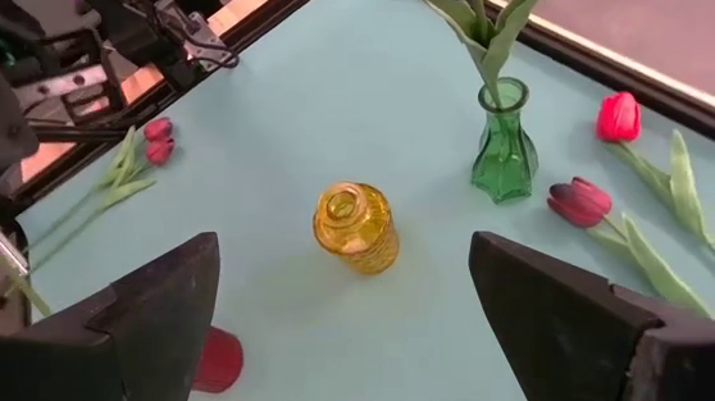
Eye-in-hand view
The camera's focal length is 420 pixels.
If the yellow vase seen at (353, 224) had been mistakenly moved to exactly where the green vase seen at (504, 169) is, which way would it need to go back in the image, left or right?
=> Left.
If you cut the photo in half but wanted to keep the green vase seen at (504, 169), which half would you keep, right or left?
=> Right.
